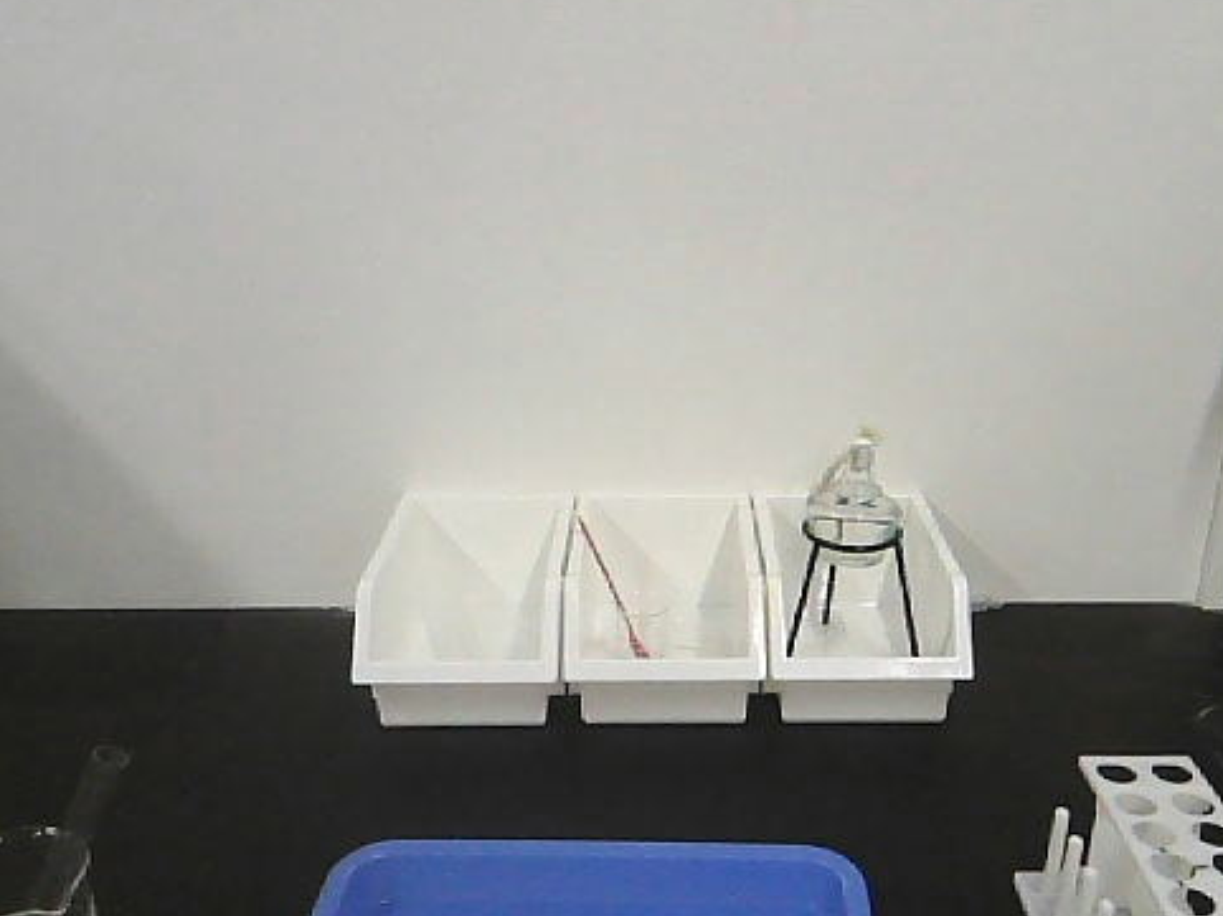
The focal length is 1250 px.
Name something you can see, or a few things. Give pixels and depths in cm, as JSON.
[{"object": "glass alcohol lamp", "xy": [851, 518], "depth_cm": 104.1}, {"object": "small beaker in bin", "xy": [635, 628], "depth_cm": 106.1}]
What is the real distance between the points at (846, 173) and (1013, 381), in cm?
23.0
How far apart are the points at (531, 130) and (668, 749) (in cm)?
50.5
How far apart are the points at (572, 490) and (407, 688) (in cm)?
25.9
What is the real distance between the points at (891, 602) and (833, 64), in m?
0.46
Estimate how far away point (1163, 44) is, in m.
0.98
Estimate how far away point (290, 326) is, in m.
1.06
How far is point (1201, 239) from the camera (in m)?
1.04
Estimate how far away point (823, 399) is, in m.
1.09
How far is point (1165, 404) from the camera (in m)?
1.11
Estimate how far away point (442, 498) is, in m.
1.11
